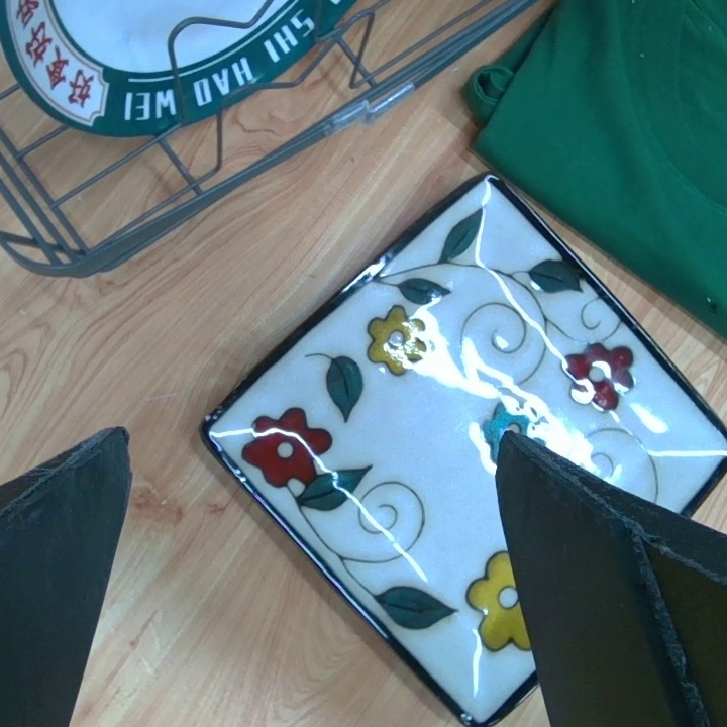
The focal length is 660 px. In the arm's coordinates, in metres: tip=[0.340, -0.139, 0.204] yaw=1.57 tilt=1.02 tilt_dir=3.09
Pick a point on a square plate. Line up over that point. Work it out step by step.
Square plate: at (464, 454)
Spot straight below the gripper: (280, 458)
Offset right in the image ≈ 0.097 m
Offset up in the image ≈ 0.003 m
Image right, in the arm's axes = (cos(yaw), sin(yaw)) = (cos(1.57), sin(1.57)) = (0.001, 1.000)
Image up, in the arm's axes = (-sin(yaw), cos(yaw)) = (-1.000, 0.001)
Move = offset right × image right + offset up × image up = 0.097 × (0.001, 1.000) + 0.003 × (-1.000, 0.001) = (-0.003, 0.097) m
Goal = tip + move = (0.340, -0.139) + (-0.003, 0.097) = (0.337, -0.042) m
Distance to move = √((-0.003)² + 0.097²) = 0.097 m
Already lined up (within 0.02 m)? 0.097 ≥ 0.02, so no
